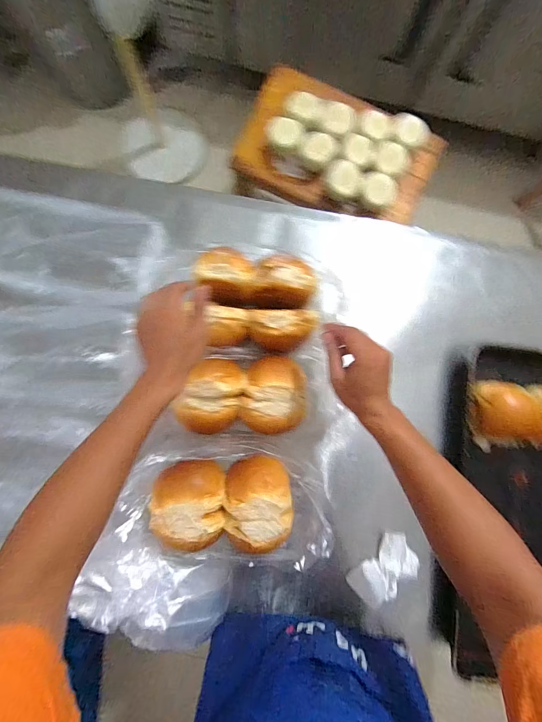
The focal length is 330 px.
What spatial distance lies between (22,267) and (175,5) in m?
1.210

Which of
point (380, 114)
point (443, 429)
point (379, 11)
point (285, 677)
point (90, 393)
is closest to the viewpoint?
point (285, 677)

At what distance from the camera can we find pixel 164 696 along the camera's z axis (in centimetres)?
128.9

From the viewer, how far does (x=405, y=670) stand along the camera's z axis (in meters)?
0.535

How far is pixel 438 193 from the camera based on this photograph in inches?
60.20

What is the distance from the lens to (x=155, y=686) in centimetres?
130.6

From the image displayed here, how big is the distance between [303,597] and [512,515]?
43.8 cm

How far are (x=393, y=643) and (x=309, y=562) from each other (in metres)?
0.241

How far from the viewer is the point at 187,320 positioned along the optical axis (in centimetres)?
44.7

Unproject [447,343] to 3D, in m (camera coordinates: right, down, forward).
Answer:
(0.358, -0.036, 0.659)

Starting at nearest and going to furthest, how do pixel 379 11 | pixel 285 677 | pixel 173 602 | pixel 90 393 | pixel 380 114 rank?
pixel 285 677
pixel 173 602
pixel 90 393
pixel 380 114
pixel 379 11

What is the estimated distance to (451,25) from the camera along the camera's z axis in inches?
42.88

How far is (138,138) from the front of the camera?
1306 millimetres

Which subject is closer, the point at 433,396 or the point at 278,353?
the point at 278,353

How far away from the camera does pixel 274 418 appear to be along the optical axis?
0.532m

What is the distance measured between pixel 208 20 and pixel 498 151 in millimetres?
1258

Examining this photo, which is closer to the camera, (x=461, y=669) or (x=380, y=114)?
(x=461, y=669)

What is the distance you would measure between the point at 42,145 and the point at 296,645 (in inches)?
71.53

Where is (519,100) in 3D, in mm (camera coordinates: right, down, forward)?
(942, -987, 1231)

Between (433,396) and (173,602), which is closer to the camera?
(173,602)

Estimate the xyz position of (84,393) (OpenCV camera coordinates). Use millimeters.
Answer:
(-340, 60, 594)

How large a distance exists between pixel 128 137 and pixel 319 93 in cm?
80.1

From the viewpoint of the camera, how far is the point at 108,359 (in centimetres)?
61.3
